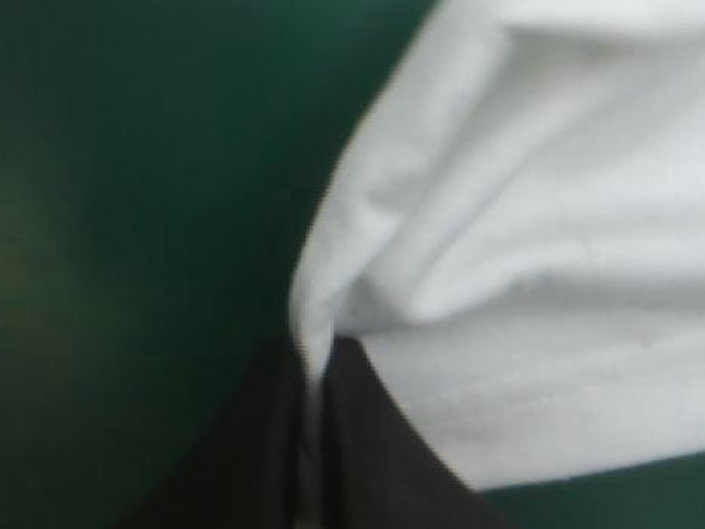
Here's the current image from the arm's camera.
[request] Not the pixel distance, the real one: how far is the spot at x=641, y=319 from the spot at x=57, y=39? In cm, please.
[reply] 10.9
[request] Tell which is farther away: the spot at x=641, y=319 or the spot at x=399, y=465.
[reply] spot at x=641, y=319
[request] How far does the spot at x=145, y=39 lie from the point of view of this shot? In cm, please.
[reply] 12.0
[request] Between the spot at x=582, y=131 and the spot at x=344, y=474, which is nearer the lens?
[reply] spot at x=344, y=474
[request] Let me check the distance from the spot at x=399, y=465 to the spot at x=582, y=131. In cm, please.
[reply] 6.5
[request] What's the length of the vector from the spot at x=460, y=199 to the spot at x=344, y=474? In cm, please.
[reply] 5.3
[request] Estimate the distance between the camera and the spot at x=57, y=39. In cm, please.
[reply] 12.0
